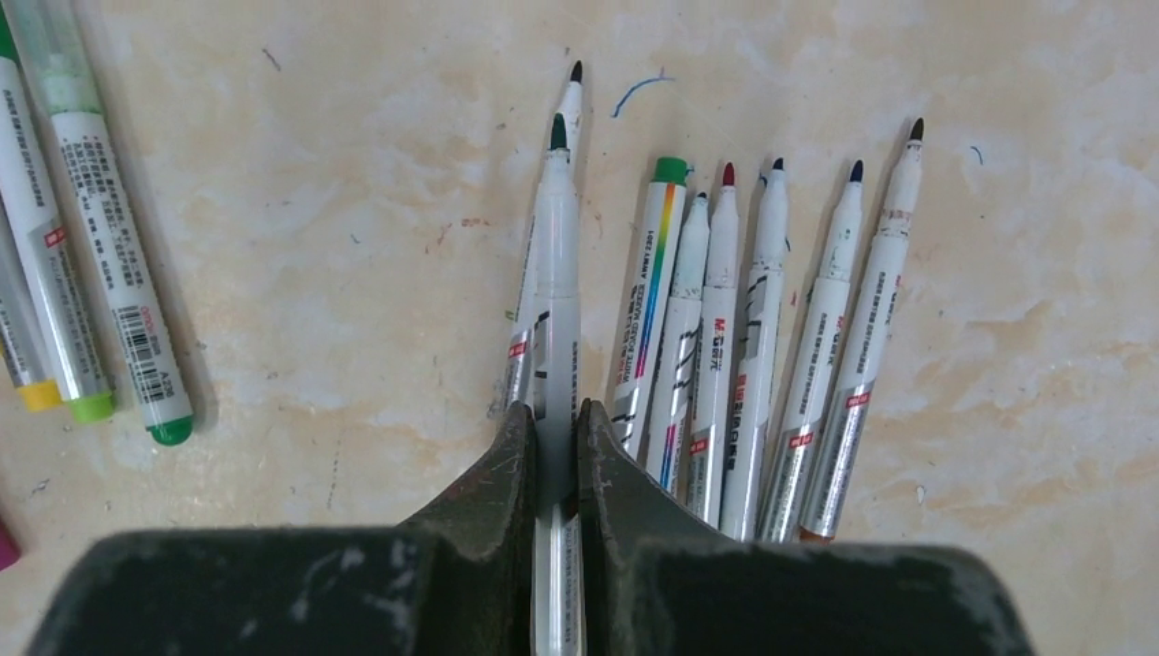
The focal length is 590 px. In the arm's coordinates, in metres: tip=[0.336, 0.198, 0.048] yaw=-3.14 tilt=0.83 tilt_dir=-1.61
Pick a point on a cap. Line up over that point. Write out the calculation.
Cap: pixel (41, 395)
Where the gripper would land: (561, 394)
Gap right in the image ≈ -0.145 m
Gap up in the image ≈ 0.001 m
Image right, in the arm's axes = (cos(yaw), sin(yaw)) = (cos(-3.14), sin(-3.14)) = (-1.000, -0.002)
Image up, in the arm's axes = (-sin(yaw), cos(yaw)) = (0.002, -1.000)
Move = gap right × image right + gap up × image up = -0.145 × (-1.000, -0.002) + 0.001 × (0.002, -1.000) = (0.145, -0.001) m
New position = tip + move = (0.336, 0.198) + (0.145, -0.001) = (0.481, 0.197) m
Distance to move = √(0.145² + (-0.001)²) = 0.145 m
Lined up before moving (within 0.02 m)? 0.145 ≥ 0.02, so no
